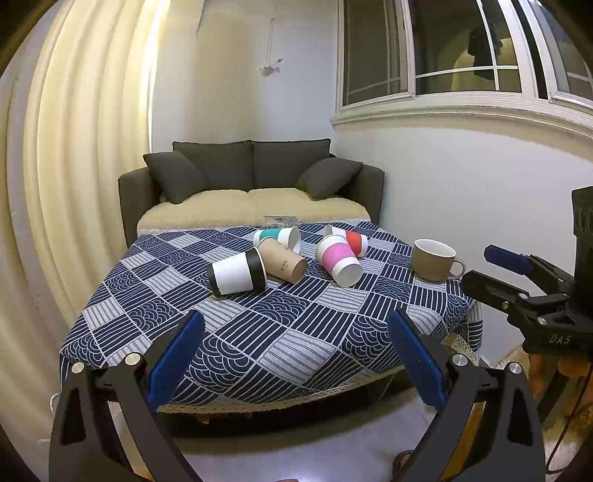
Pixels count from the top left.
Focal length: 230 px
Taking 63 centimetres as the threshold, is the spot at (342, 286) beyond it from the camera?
no
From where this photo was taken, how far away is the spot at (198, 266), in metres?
0.457 metres
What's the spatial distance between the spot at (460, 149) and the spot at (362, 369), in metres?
0.813 metres
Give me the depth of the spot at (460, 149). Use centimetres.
62.9 centimetres
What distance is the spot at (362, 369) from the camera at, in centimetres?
30.4 centimetres
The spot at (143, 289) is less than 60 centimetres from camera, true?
yes
